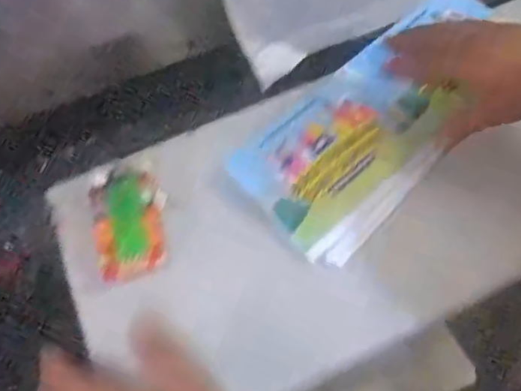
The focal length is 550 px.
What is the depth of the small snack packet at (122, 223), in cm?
46.6
